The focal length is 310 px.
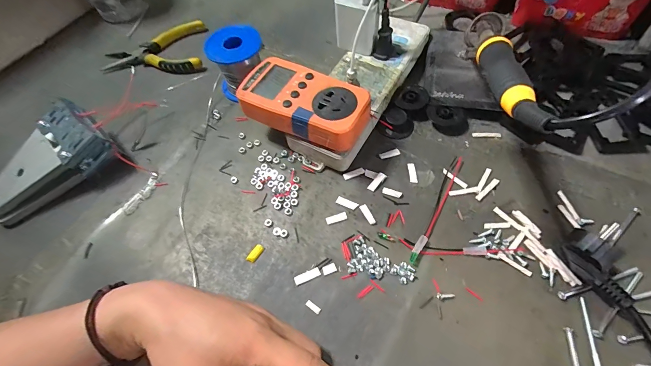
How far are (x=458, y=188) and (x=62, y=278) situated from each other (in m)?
0.395

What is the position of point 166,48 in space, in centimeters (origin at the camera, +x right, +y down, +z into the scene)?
(-25.7, -21.7, 50.2)

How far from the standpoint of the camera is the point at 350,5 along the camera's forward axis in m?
0.357

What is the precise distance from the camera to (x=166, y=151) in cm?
37.6

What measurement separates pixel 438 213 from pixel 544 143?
0.151 metres

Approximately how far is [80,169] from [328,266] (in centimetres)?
30.9

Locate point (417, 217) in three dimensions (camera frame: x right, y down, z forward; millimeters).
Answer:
(89, 34, 299)

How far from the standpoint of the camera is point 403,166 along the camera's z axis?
1.086 feet

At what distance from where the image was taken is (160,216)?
33.3 cm

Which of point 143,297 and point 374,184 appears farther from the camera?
point 374,184

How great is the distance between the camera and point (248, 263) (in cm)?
29.1

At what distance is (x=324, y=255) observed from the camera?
288mm

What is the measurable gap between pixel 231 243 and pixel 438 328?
198mm

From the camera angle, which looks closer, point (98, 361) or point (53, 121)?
point (98, 361)

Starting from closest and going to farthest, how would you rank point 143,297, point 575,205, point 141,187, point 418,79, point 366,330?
point 143,297, point 366,330, point 575,205, point 141,187, point 418,79

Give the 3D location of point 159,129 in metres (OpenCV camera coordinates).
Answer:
(-0.214, -0.069, 0.401)

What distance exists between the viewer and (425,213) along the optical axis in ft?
0.984

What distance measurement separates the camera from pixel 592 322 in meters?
0.243

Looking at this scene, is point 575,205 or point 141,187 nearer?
point 575,205

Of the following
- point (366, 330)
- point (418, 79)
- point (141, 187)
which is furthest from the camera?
point (418, 79)

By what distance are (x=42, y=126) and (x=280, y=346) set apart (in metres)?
0.402

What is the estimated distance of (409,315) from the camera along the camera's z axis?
0.256 meters

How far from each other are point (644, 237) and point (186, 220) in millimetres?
429
